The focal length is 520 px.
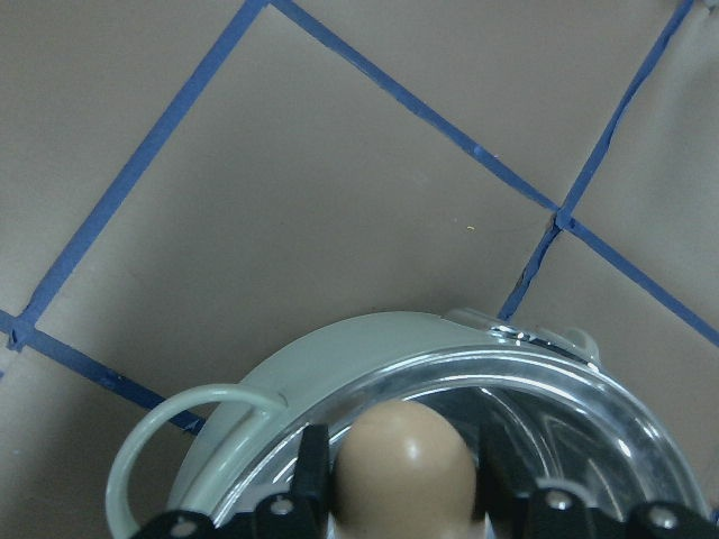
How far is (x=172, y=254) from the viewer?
29.0 centimetres

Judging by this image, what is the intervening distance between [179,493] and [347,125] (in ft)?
0.727

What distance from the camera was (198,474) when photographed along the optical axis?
0.668 ft

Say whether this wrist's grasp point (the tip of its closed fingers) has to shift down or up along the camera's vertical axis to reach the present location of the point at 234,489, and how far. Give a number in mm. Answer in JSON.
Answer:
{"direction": "down", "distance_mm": 24}

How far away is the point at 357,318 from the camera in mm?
304

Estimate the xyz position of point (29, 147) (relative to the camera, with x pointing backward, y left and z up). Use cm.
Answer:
(-27.2, 17.6, 6.4)

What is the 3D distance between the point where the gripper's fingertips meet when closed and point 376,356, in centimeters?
5.4

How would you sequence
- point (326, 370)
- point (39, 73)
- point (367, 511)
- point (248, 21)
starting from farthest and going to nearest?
point (248, 21)
point (39, 73)
point (326, 370)
point (367, 511)

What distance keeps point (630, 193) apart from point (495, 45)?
14.5 centimetres

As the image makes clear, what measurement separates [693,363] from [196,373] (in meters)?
0.356

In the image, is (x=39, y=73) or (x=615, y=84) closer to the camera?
(x=39, y=73)

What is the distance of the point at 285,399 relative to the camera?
20.9cm

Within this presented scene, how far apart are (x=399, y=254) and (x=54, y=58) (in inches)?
8.67

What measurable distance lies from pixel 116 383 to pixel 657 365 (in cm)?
36.3

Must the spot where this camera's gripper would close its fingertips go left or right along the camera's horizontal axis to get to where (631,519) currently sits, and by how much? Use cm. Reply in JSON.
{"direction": "right", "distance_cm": 4.2}

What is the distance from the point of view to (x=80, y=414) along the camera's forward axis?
0.275m

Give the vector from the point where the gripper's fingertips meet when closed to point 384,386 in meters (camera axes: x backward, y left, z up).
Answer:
(-0.036, 0.004, 0.014)

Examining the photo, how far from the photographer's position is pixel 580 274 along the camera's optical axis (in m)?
0.364

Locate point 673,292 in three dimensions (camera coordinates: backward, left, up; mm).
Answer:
(-387, -230, -18)

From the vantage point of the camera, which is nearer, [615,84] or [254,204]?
[254,204]

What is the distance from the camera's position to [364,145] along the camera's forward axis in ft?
1.060

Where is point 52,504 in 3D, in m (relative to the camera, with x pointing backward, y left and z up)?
(-0.270, 0.163, -0.124)

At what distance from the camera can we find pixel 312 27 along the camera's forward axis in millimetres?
316

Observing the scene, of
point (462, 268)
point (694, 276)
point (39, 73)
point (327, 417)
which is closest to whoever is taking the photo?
point (327, 417)

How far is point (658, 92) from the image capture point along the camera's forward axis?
0.388 metres

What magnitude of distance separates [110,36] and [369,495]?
276mm

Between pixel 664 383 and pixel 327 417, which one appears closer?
pixel 327 417
